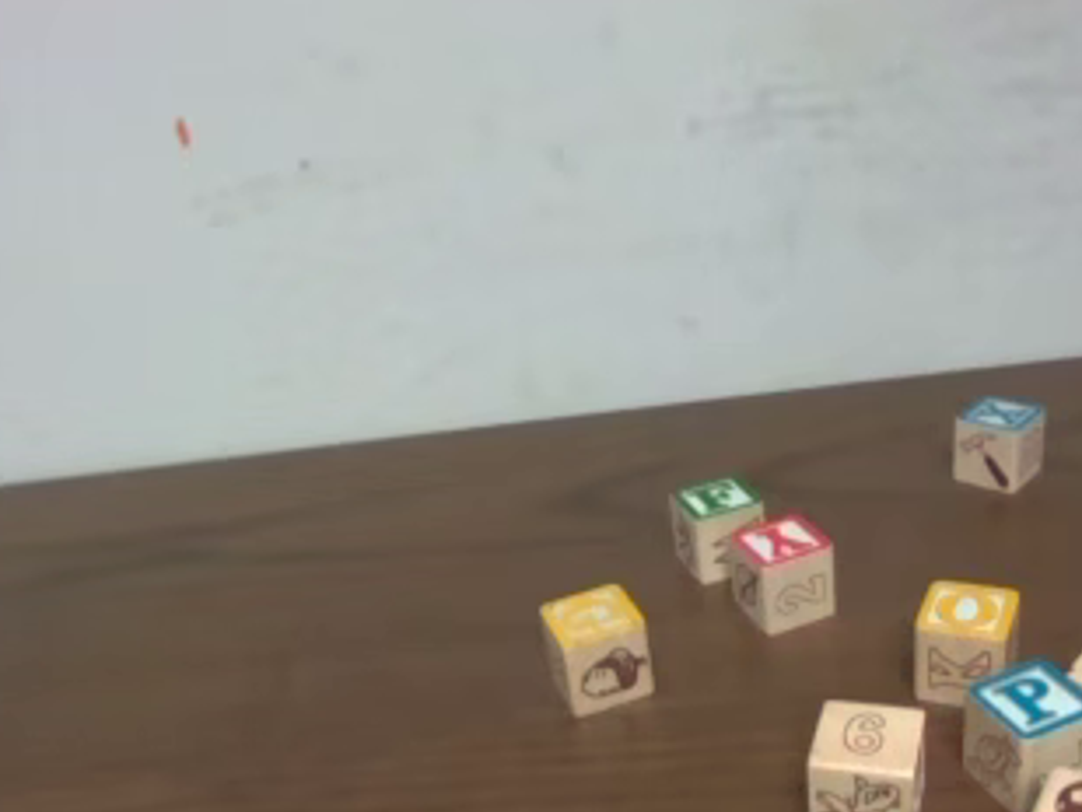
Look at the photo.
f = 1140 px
Once the photo is flipped top to bottom, which side of the frame holds the yellow-faced cube near <968, 614>, right or left? Answer: Right.
To reach the yellow-faced cube near <968, 614> from the image centre, should the gripper move towards or away from the image's left edge? Answer: Away from.
